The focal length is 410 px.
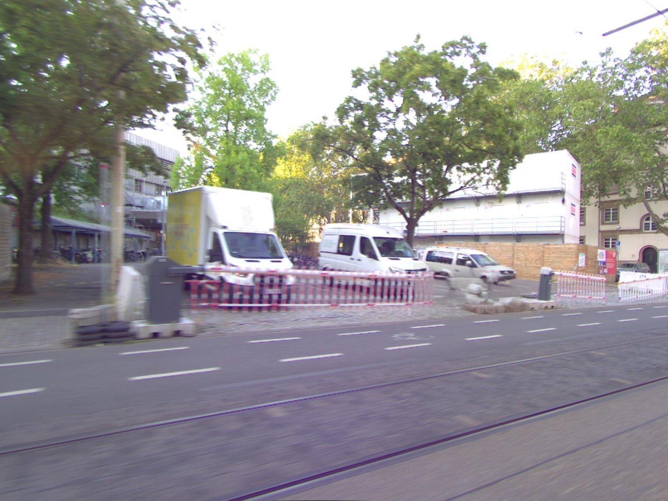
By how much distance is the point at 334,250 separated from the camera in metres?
16.9

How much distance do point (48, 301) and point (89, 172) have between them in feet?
36.6

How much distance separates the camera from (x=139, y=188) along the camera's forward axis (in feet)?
174

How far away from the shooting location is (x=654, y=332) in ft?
26.5

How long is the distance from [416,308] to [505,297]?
4134 millimetres

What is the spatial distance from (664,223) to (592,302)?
32.3 meters

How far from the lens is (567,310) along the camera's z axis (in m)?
11.1

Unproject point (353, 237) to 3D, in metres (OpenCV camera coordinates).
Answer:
(0.72, -0.48, 15.71)

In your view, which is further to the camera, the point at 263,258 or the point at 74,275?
the point at 74,275

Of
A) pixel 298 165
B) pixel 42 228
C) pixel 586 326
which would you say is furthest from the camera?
pixel 298 165

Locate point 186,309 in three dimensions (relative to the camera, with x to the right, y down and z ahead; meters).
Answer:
(-3.46, 1.32, 9.54)

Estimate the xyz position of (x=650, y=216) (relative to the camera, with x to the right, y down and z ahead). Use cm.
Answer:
(3422, -356, 4555)

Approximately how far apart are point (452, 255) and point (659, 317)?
9555 millimetres

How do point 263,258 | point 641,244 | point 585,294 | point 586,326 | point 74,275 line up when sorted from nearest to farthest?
point 586,326 < point 263,258 < point 74,275 < point 585,294 < point 641,244

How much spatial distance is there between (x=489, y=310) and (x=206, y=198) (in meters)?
8.39

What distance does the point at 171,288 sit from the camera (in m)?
7.56

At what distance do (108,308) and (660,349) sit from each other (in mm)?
9140

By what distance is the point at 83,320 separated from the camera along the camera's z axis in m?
6.75

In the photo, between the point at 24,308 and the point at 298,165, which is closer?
the point at 24,308

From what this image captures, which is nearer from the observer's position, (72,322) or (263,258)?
(72,322)

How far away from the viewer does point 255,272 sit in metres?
8.63

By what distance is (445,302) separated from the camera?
12.3 meters

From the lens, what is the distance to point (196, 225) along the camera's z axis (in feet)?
40.1
